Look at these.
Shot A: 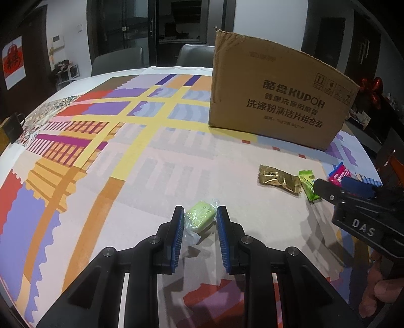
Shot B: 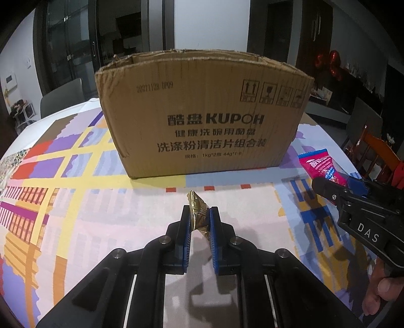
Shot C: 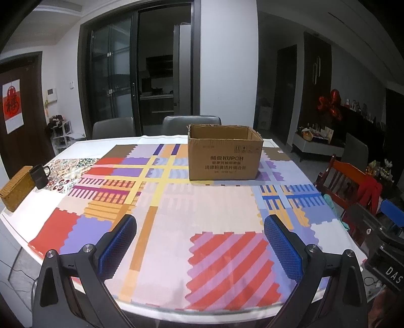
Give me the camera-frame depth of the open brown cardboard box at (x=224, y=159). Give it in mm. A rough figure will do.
475 mm.
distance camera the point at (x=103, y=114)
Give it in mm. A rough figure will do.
Depth: 1668 mm.
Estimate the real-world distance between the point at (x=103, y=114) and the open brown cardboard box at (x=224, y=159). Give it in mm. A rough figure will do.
Looks like 1944 mm.
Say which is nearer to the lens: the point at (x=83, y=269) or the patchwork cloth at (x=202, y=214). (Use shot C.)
The point at (x=83, y=269) sits closer.
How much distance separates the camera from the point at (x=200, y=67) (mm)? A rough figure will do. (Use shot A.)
About 529 mm.
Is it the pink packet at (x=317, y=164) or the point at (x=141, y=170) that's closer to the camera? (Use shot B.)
The pink packet at (x=317, y=164), it seems.
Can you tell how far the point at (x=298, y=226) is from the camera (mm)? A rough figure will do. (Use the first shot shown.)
The camera is 138 mm from the point at (x=298, y=226).
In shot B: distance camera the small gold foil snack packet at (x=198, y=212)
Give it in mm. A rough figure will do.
The depth is 107 mm.
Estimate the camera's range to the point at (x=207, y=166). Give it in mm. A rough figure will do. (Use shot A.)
Maybe 188 mm.
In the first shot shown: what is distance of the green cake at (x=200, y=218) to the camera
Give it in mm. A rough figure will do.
Around 110 mm.
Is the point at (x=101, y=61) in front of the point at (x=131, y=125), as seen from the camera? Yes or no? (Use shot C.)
No
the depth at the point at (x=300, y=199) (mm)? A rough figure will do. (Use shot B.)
It's about 188 mm away.
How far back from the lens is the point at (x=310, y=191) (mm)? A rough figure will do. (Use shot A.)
The depth is 158 mm.
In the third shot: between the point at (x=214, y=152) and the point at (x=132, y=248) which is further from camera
The point at (x=214, y=152) sits farther back.
